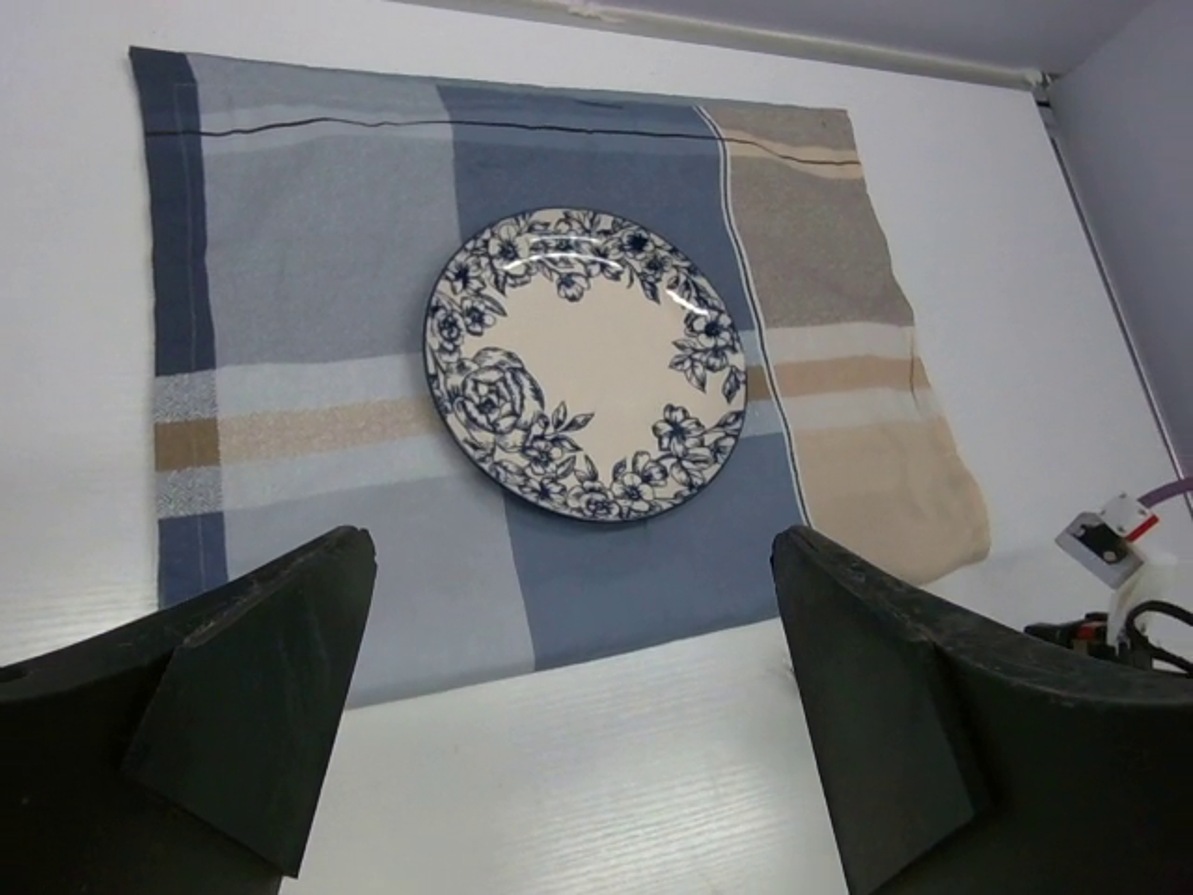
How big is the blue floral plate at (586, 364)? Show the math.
Actual size ≈ 21.1 cm
Endpoints: (427, 365), (744, 365)
Size in the image = 744 − 427 = 317 px
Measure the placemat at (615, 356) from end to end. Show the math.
Actual size ≈ 52.6 cm
Endpoints: (156, 381), (913, 341)
Size in the image = √((913 − 156)² + (381 − 341)²) = 758 px
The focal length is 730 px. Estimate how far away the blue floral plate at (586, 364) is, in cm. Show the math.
Distance = focal length × actual size ÷ size in the image = 730 × 21.1 ÷ 317 = 48.6 cm
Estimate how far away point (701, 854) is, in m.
0.417
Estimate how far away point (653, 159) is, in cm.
53.9
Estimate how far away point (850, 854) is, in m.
0.109
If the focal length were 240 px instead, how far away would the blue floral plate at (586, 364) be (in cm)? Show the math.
Distance = focal length × actual size ÷ size in the image = 240 × 21.1 ÷ 317 = 16.0 cm
